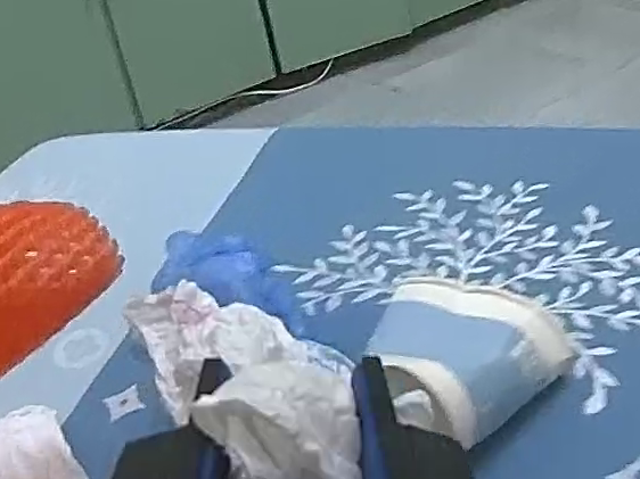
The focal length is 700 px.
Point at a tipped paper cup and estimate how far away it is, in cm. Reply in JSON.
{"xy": [473, 352], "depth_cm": 25.5}
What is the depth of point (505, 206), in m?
0.402
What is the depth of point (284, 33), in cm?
194.5
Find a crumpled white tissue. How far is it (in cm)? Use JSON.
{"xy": [289, 446], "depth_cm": 10.5}
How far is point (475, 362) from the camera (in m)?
0.252
